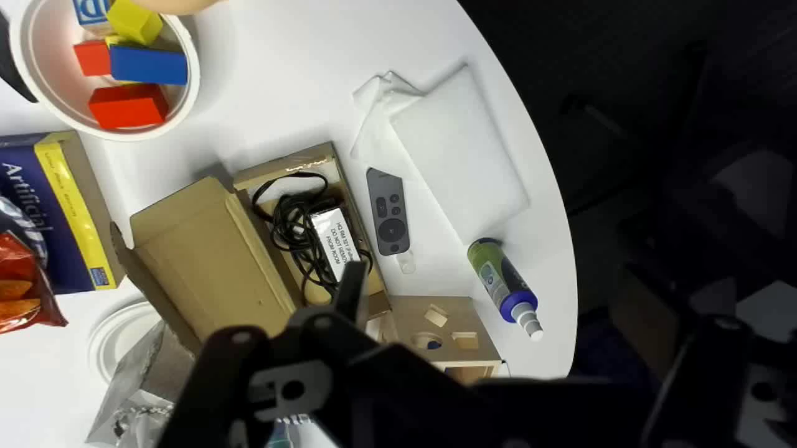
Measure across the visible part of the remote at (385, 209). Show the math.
Actual size ≈ 4.5 cm
Edges: (372, 212), (404, 207)
Size in the image = sqrt((404 - 372)^2 + (212 - 207)^2) = 32 px
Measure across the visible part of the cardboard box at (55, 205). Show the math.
Actual size ≈ 18.7 cm
Edges: (27, 135), (89, 290)
Size in the image = sqrt((89 - 27)^2 + (290 - 135)^2) = 167 px
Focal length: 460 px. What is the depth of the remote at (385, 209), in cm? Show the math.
Depth = focal length * actual size / size in the image = 460 * 4.5 / 32 = 64.7 cm
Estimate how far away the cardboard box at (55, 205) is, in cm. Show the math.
Depth = focal length * actual size / size in the image = 460 * 18.7 / 167 = 51.5 cm
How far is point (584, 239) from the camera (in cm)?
164.3
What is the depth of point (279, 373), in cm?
11.0
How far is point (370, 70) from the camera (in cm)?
53.5
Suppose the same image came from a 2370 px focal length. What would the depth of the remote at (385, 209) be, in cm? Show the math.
Depth = focal length * actual size / size in the image = 2370 * 4.5 / 32 = 333.3 cm
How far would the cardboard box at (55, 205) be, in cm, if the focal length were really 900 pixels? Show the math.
Depth = focal length * actual size / size in the image = 900 * 18.7 / 167 = 100.8 cm
